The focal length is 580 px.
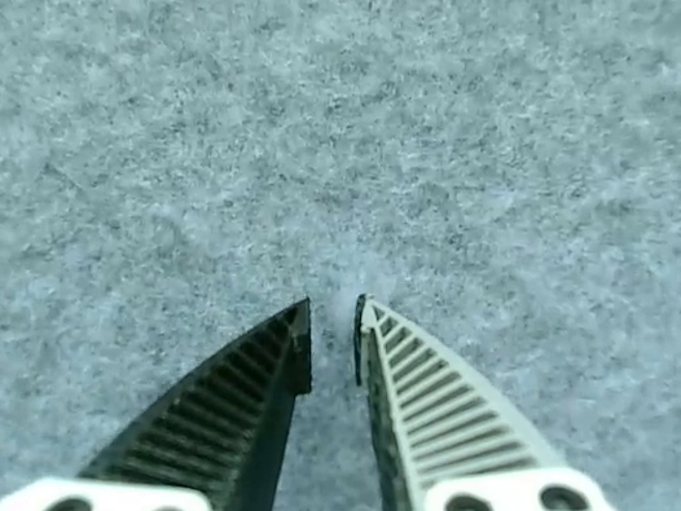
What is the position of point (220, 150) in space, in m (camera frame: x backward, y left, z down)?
(-0.133, 0.027, -0.024)

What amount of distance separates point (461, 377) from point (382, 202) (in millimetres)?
46

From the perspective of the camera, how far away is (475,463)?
0.274 feet

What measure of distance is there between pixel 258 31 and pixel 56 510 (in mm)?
104

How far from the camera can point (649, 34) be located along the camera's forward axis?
5.12 inches

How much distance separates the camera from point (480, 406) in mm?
95

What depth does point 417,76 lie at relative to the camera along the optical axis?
0.13 meters

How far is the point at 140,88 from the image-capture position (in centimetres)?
13.5

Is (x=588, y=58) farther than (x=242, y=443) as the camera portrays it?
Yes

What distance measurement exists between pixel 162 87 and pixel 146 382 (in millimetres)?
67

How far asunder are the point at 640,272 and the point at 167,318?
0.344 feet

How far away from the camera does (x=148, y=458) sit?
8.6 cm

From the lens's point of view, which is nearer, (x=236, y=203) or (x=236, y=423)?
(x=236, y=423)

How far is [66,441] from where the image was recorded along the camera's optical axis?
0.13 metres

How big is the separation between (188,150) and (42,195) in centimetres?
3.5

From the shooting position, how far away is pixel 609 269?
12.8 cm

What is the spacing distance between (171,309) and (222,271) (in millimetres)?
14

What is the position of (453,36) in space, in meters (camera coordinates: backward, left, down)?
(-0.132, -0.026, -0.050)

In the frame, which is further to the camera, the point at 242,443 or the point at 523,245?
the point at 523,245

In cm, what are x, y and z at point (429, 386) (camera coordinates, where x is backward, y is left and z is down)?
(-10.1, -1.5, 2.2)

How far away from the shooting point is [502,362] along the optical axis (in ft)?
0.42
